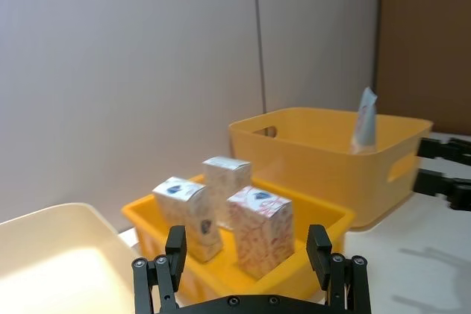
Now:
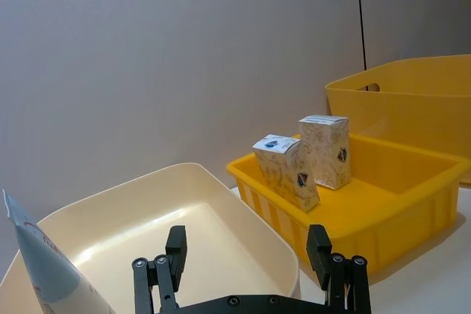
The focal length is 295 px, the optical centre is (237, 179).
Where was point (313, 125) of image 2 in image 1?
[218, 169]
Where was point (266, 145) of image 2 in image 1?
[168, 190]
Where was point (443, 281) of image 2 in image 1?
out of view
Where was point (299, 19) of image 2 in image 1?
[206, 59]
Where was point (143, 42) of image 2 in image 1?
[21, 59]
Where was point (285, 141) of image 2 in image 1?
[189, 187]
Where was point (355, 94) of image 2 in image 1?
[257, 138]
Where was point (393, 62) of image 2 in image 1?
[289, 109]
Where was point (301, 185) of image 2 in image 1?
[204, 232]
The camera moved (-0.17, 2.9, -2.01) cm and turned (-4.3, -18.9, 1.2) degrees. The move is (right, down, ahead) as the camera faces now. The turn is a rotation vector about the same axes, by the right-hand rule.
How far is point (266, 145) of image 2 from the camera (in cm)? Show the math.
Same point in image 1: (168, 190)
Lens distortion: small
Without the rotation = (168, 190) rotated by (4.3, 18.9, -1.2) degrees = (267, 168)
Shift in y = 168 - 145 = 23 px
Pixels from centre = 168 - 179 = -11 px
Depth = (focal length · move down - pixels from centre · move ahead) / shift = (295 · 2.9 - (-11) · (-2.01)) / 23 = (855.5 - 22.11) / 23 = 833.39 / 23 = 36.2 cm
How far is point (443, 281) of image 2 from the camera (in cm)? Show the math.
Same point in image 1: out of view, so can't triangulate
Estimated depth ≈ 25.6 cm
